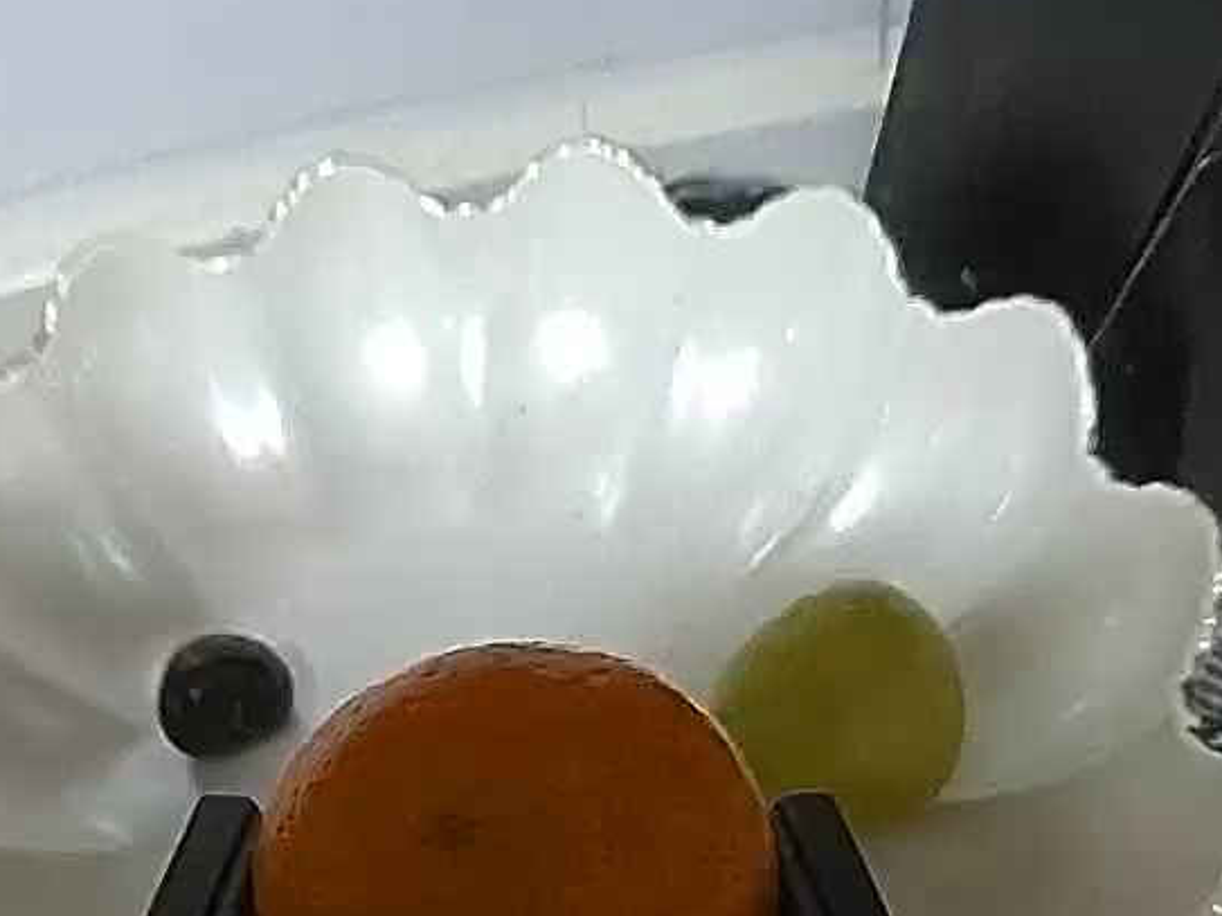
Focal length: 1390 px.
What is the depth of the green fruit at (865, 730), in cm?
25.0
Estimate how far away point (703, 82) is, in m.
0.39
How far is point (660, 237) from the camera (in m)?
0.33
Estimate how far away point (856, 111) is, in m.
0.40
